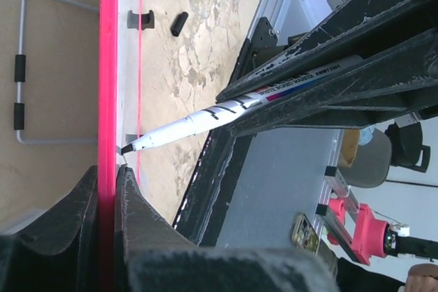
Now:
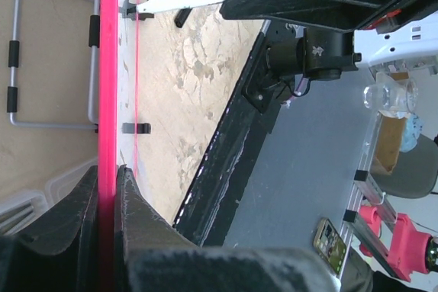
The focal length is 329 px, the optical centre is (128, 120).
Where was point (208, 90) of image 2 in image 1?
[201, 97]
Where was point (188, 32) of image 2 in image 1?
[183, 40]
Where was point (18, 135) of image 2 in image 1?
[25, 152]
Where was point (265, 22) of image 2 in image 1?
[251, 28]
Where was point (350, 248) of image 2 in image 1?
[320, 239]
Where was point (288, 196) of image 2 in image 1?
[270, 195]
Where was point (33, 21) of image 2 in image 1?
[38, 33]
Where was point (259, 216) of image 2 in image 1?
[246, 216]
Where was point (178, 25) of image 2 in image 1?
[175, 34]
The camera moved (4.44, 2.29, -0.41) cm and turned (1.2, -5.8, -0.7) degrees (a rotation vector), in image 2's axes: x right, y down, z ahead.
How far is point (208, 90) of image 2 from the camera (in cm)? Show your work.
In image 1: (201, 97)
Lens distortion: small
With the camera's turn undone = (201, 97) rotated by (-1.2, 5.8, 0.7) degrees = (237, 104)
Disparity in x = 237 - 208 = 29 px
Pixels from centre = 237 - 128 = 109 px
Depth = (focal length × move right - pixels from centre × move ahead) / disparity = (329 × 4.44 - 109 × (-0.41)) / 29 = (1460.76 - (-44.69)) / 29 = 1505.45 / 29 = 51.9 cm
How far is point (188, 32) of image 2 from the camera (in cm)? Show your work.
In image 1: (183, 40)
Lens distortion: small
With the camera's turn undone = (183, 40) rotated by (-1.2, 5.8, 0.7) degrees = (219, 46)
Disparity in x = 219 - 188 = 31 px
Pixels from centre = 219 - 128 = 91 px
Depth = (focal length × move right - pixels from centre × move ahead) / disparity = (329 × 4.44 - 91 × (-0.41)) / 31 = (1460.76 - (-37.31)) / 31 = 1498.07 / 31 = 48.3 cm
